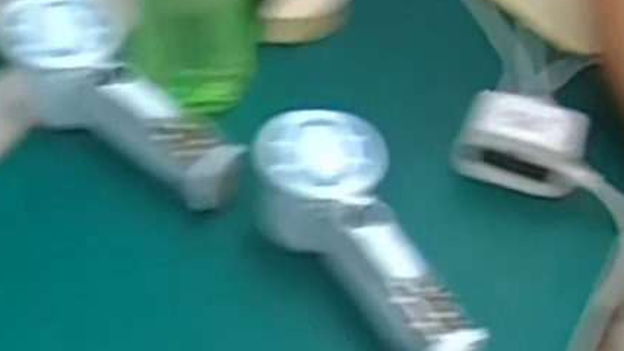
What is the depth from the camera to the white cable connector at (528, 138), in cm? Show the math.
Edge pixels: (462, 123), (583, 159)
Real size parallel to the image plane ≈ 7.4 cm
Size in the image = √((583 − 462)² + (159 − 123)²) = 126 px
Focal length ≈ 910 px
Depth = focal length × real size / size in the image = 910 × 7.4 / 126 = 53.4 cm
